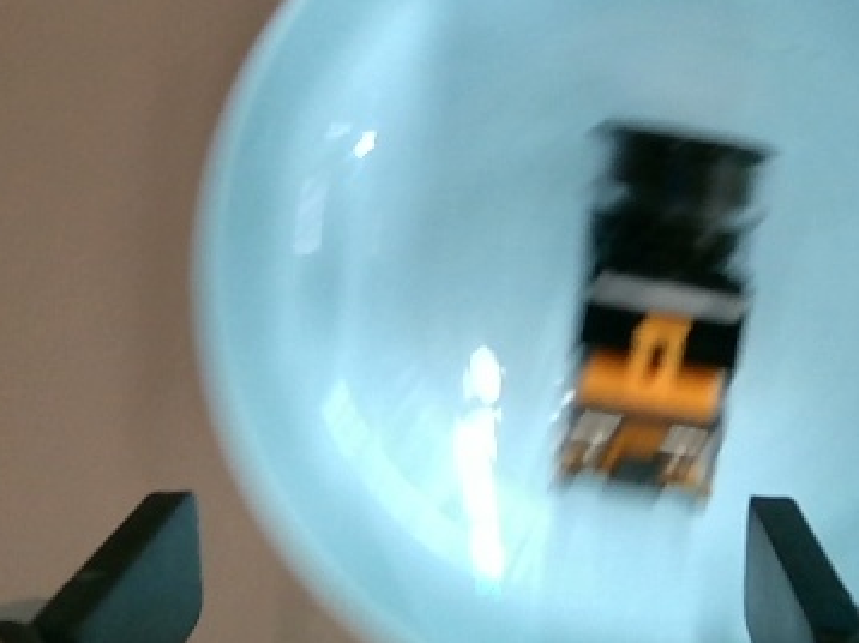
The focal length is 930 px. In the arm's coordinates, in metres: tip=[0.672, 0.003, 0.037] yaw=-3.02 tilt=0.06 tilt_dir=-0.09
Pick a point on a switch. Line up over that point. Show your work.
Switch: at (668, 308)
Spot straight below the gripper: (494, 477)
Error right in the image ≈ 0.035 m
Error up in the image ≈ 0.041 m
Image right, in the arm's axes = (cos(yaw), sin(yaw)) = (cos(-3.02), sin(-3.02)) = (-0.993, -0.121)
Image up, in the arm's axes = (-sin(yaw), cos(yaw)) = (0.121, -0.993)
Move = error right × image right + error up × image up = 0.035 × (-0.993, -0.121) + 0.041 × (0.121, -0.993) = (-0.030, -0.045) m
New position = tip + move = (0.672, 0.003) + (-0.030, -0.045) = (0.642, -0.042) m
Length of the move = √((-0.030)² + (-0.045)²) = 0.054 m
Lined up to begin with (within 0.02 m)? 0.054 ≥ 0.02, so no
